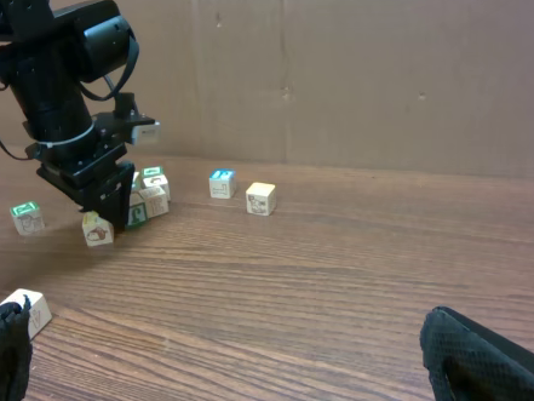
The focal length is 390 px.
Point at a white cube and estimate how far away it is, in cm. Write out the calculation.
Pixel: (97, 227)
Edges: (82, 229), (113, 229)
Span in pixels = 113 - 82 = 31 px
Physical span ~ 3.4 cm
Distance = focal length * physical span / span in pixels = 390 * 3.4 / 31 = 42.8 cm
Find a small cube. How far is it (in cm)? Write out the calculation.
Pixel: (260, 193)
Edges: (260, 183), (260, 215)
Span in pixels = 215 - 183 = 32 px
Physical span ~ 4.0 cm
Distance = focal length * physical span / span in pixels = 390 * 4.0 / 32 = 48.8 cm
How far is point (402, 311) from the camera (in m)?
0.338
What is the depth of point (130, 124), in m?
0.430
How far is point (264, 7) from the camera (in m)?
0.562
